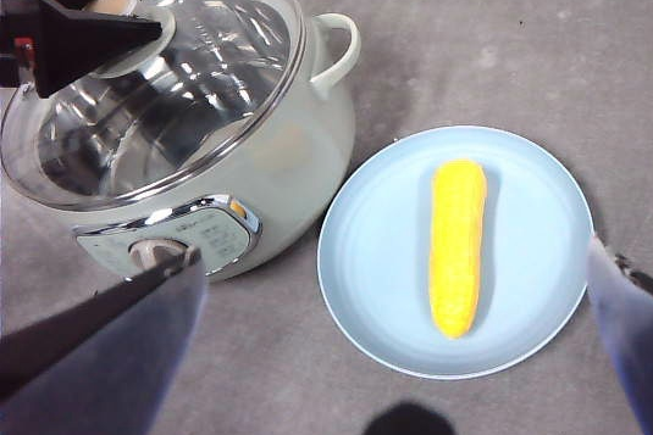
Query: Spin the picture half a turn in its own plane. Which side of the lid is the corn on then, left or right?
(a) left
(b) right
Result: (a)
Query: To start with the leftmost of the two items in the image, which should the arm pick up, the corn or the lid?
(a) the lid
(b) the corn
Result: (a)
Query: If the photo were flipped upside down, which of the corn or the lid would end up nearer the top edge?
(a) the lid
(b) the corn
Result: (b)
